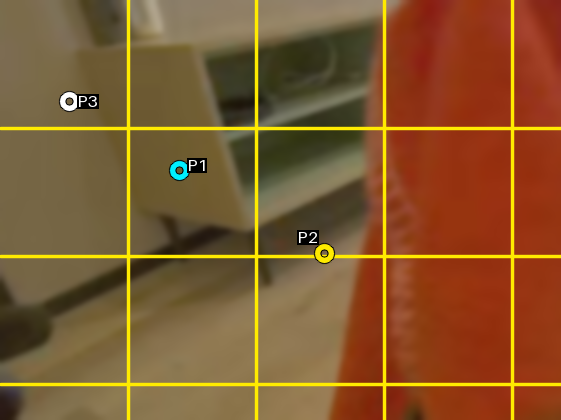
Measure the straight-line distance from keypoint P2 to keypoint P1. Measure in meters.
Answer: about 0.39 m
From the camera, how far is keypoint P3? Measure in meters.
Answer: about 1.53 m
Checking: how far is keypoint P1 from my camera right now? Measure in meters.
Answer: about 1.41 m
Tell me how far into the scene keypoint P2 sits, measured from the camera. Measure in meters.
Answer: about 1.55 m
